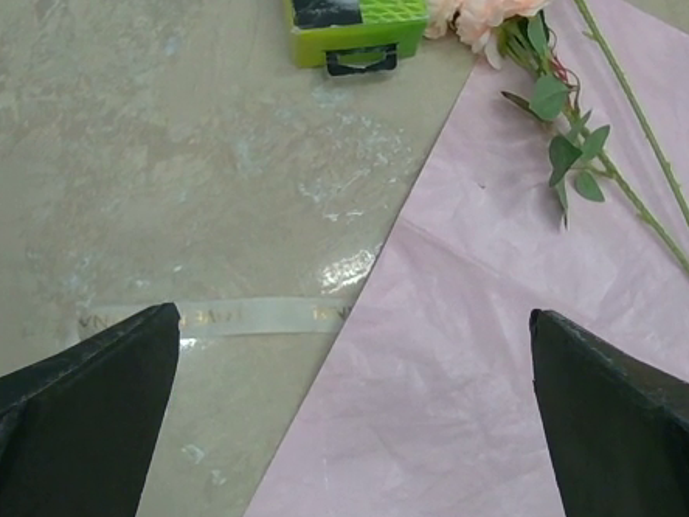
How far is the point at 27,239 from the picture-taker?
0.427m

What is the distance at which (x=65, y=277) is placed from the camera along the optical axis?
425 mm

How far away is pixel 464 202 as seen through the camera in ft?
1.489

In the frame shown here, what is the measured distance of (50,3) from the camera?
1.488 feet

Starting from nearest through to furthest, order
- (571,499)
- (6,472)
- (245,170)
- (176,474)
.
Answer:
(6,472), (571,499), (176,474), (245,170)

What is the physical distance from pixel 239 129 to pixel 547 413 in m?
0.365

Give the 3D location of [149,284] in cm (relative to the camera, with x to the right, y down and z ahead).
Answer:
(-13.4, 1.8, 42.9)

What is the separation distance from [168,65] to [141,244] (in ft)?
0.447

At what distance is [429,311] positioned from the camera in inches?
17.28

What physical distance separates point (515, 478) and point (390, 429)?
0.097m

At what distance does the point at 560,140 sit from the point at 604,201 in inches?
3.81

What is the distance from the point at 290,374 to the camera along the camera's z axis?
1.401ft

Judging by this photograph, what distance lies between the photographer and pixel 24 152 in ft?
1.430

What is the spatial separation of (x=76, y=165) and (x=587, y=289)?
386 millimetres

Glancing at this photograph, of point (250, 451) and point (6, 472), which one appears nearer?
point (6, 472)

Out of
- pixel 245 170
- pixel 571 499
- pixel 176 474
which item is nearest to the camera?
pixel 571 499

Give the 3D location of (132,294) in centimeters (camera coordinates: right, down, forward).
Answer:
(-14.5, 2.4, 42.7)

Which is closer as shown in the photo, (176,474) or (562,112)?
(176,474)

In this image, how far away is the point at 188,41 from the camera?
0.458 metres

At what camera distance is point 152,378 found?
13.6cm

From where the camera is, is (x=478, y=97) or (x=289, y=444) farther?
(x=478, y=97)

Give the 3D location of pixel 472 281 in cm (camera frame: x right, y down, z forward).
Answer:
(9.5, 1.7, 44.5)

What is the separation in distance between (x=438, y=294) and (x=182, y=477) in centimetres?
21.2
